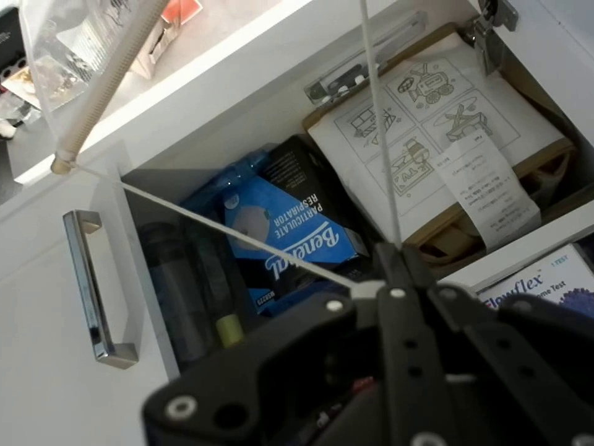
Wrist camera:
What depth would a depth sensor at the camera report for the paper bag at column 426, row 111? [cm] 45.2 centimeters.
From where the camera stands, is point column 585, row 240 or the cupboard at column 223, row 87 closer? Point column 585, row 240.
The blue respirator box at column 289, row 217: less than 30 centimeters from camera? No.
